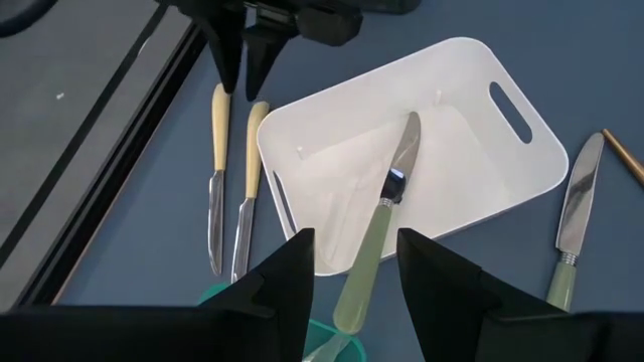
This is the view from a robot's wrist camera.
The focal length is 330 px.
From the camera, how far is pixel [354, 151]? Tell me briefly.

Pixel [354, 151] sits about 329 millimeters away.

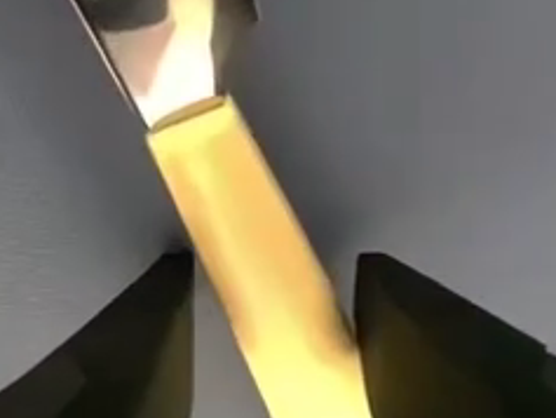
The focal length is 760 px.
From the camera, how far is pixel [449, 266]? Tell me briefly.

Pixel [449, 266] sits about 129 millimeters away.

